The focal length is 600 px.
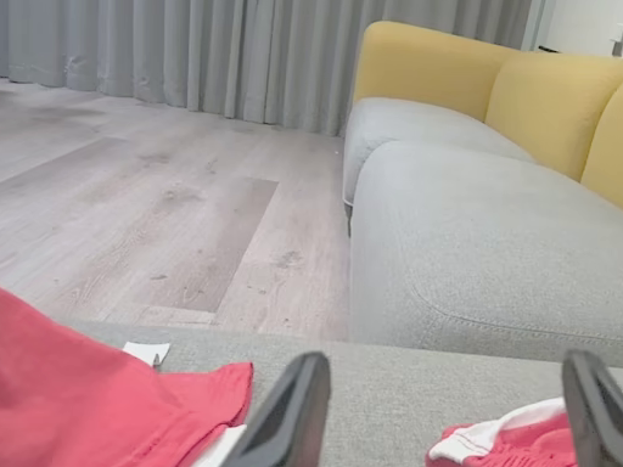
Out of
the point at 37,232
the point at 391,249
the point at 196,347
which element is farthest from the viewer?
the point at 37,232

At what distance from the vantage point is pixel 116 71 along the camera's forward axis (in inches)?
147.47

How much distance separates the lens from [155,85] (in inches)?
147.65

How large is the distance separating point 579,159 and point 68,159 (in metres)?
1.70

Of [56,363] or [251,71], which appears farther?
[251,71]

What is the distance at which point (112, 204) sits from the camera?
1.86 meters

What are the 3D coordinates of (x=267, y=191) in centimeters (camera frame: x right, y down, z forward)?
(-14.7, -14.3, 224.1)

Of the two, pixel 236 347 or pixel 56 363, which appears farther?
pixel 236 347

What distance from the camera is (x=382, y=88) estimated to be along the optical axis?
2.80 meters

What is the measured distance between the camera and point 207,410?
29.9cm

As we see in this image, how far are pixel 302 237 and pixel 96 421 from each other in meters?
1.56

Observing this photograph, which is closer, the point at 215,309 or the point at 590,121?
the point at 215,309

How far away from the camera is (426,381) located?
367mm

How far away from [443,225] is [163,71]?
3.18 meters

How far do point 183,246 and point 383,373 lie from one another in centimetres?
130.2

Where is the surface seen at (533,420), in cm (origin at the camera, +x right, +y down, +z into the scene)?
(10.1, 8.5, 25.2)

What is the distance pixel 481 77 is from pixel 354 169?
120.3 centimetres

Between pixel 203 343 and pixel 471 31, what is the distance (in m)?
3.52

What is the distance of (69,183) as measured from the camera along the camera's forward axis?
2007 millimetres

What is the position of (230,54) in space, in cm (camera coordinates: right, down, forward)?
(-42.3, -98.8, 366.4)

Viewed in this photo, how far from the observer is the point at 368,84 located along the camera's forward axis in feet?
9.29

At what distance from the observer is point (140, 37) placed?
3681 mm

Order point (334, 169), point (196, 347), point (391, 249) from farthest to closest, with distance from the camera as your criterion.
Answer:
point (334, 169), point (391, 249), point (196, 347)
